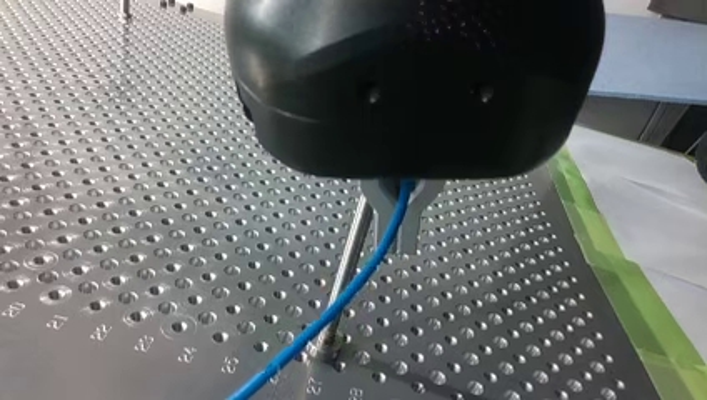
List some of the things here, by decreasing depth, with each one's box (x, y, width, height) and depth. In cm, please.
1. green tape: [549, 150, 158, 250]; 31.8 cm
2. metal post: [315, 195, 59, 158]; 21.5 cm

